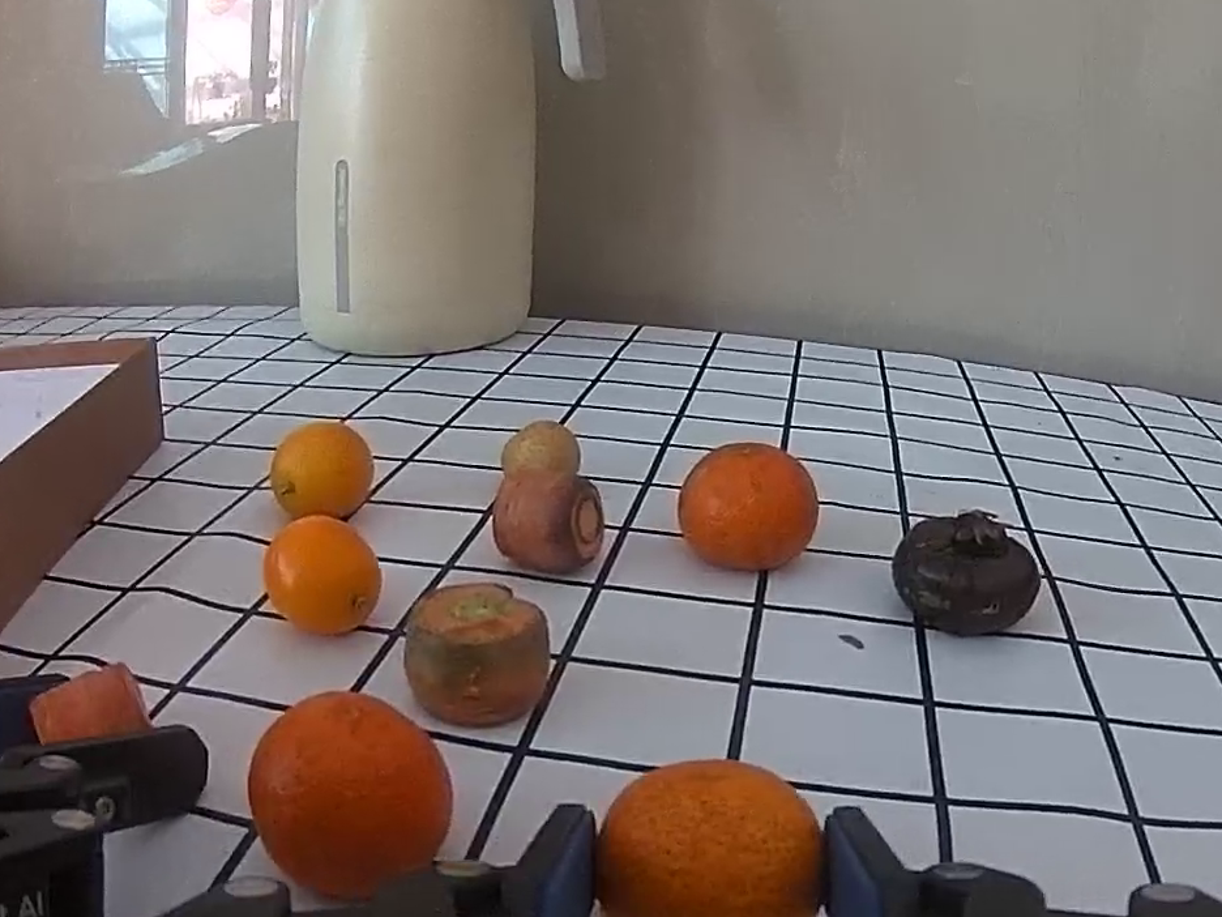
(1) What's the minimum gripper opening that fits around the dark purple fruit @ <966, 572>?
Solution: 42 mm.
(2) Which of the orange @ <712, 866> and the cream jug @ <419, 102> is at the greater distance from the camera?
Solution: The cream jug.
